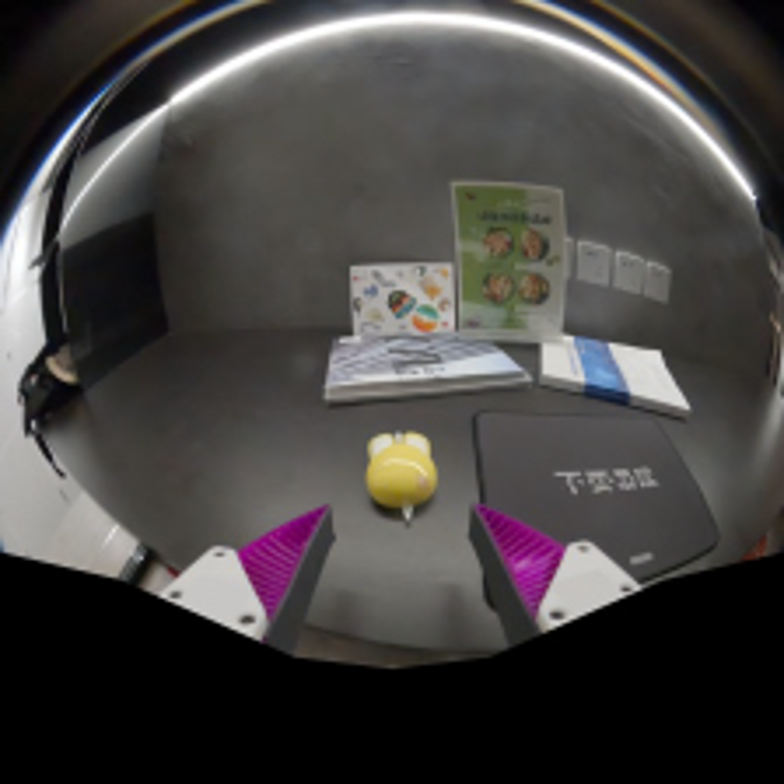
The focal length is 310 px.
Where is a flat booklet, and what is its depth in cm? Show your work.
Location: (421, 365)
Endpoints: (326, 370), (515, 363)
Span in pixels = sqrt((515 - 326)^2 + (370 - 363)^2) = 189 px
Actual span: about 30.7 cm
Depth = focal length * actual span / span in pixels = 310 * 30.7 / 189 = 50.4 cm
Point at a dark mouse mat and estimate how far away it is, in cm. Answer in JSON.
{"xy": [603, 484], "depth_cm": 25.0}
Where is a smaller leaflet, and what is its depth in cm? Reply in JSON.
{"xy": [400, 299], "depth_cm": 61.1}
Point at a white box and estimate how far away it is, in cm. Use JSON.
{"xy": [617, 372], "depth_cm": 42.7}
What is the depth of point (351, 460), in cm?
31.2
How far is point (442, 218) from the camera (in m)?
0.555
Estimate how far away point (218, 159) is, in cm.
53.4
